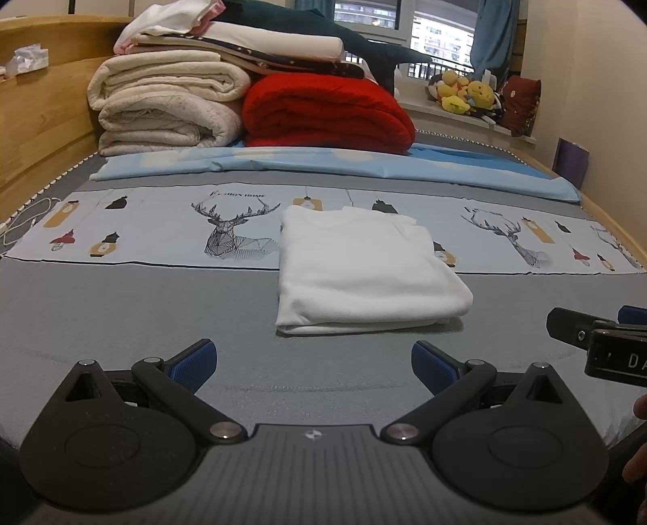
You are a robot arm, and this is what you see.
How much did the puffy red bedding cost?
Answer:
Can't tell from the photo.
Can you tell how far pixel (217, 343) is from the camera?
Answer:
12.9 inches
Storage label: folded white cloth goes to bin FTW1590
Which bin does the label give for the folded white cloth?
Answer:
The label says it goes to bin FTW1590.
Please tell me whether pixel (147, 98) or pixel (483, 78) is farther from the camera.
Answer:
pixel (483, 78)
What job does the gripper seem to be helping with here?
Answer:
Folding and stacking laundry.
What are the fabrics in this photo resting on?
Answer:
They are on a bed with a grey cover and a wooden frame.
So how far away from us is the red blanket at (328, 113) in this picture?
Answer:
33.1 inches
Estimate how far from the lens the light blue cover at (324, 166) is.
Answer:
30.8 inches
